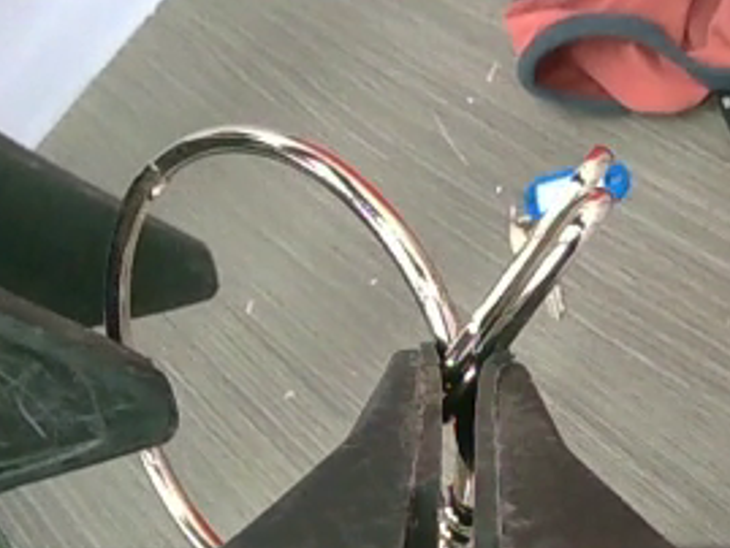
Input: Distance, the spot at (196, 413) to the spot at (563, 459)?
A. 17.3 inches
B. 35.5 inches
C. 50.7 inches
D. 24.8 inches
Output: A
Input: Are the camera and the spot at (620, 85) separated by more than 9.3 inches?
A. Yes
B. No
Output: A
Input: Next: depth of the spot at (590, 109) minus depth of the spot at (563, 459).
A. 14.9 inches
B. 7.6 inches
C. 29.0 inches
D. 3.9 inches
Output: A
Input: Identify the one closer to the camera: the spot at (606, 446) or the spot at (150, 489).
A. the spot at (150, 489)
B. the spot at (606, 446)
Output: B
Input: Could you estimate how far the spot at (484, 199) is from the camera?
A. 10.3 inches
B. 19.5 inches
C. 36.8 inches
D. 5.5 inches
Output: B
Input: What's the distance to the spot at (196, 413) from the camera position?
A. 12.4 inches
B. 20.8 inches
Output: B
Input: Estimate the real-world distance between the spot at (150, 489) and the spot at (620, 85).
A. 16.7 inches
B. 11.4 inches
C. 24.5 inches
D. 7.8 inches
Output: B
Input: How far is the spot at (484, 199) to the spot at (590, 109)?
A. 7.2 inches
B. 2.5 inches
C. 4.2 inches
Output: B
